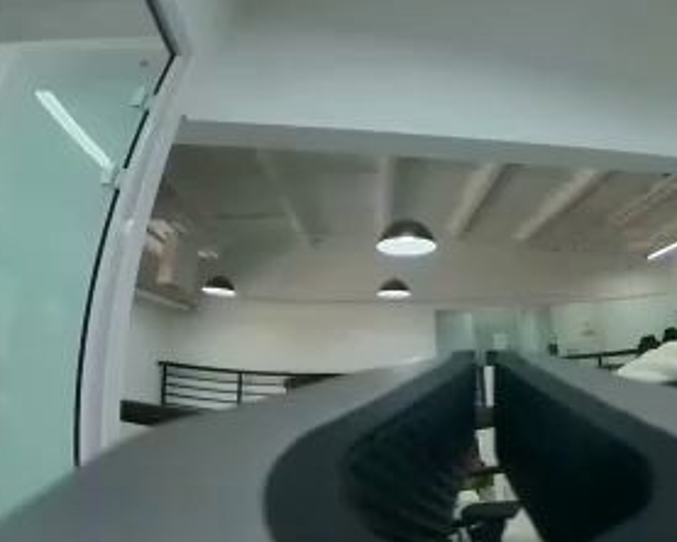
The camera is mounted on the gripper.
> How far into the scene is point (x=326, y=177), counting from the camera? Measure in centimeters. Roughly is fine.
489 cm
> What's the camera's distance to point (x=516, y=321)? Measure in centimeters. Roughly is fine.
646 cm
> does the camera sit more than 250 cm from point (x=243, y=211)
yep
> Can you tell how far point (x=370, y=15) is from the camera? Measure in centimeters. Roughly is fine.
167 cm
